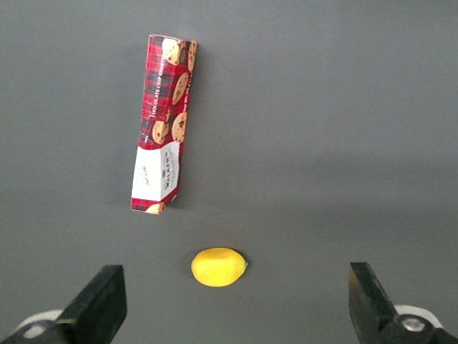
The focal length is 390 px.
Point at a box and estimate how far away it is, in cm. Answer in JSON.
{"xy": [171, 59], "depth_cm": 46.1}
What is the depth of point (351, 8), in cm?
52.3
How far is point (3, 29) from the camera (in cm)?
52.5
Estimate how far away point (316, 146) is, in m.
0.56
